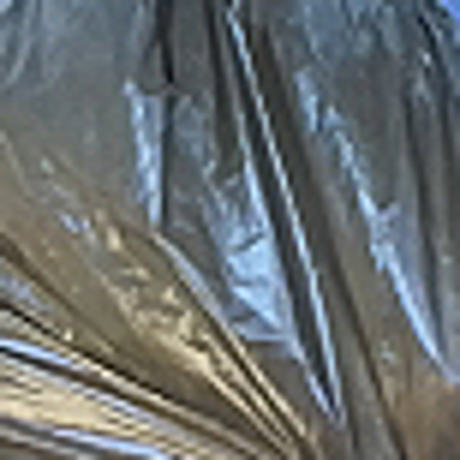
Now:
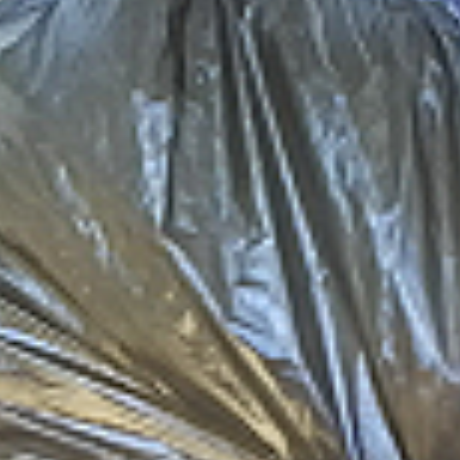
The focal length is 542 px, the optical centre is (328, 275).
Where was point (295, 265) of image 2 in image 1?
moved
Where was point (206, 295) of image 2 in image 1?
moved
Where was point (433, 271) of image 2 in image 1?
moved
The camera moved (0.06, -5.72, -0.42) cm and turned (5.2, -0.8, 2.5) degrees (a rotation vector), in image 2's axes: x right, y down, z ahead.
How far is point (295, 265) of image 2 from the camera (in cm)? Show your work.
Match in image 1: it moved, so can't triangulate
Depth by eye ≈ 13.1 cm
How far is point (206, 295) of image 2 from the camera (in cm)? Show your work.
Match in image 1: it moved, so can't triangulate
Depth by eye ≈ 13.1 cm
